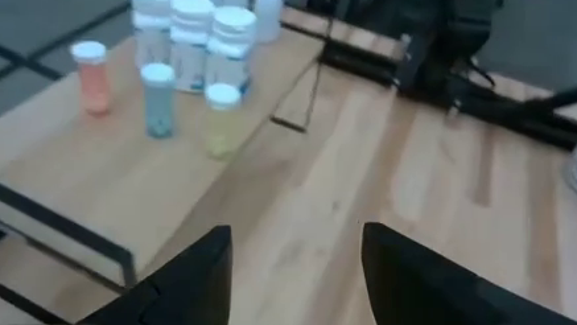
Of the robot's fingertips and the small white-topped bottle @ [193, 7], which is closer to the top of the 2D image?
the small white-topped bottle @ [193, 7]
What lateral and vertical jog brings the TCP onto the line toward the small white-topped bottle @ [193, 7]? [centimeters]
left by 7.0 centimeters, up by 6.2 centimeters
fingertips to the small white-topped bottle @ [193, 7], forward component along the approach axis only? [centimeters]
32.1 centimeters
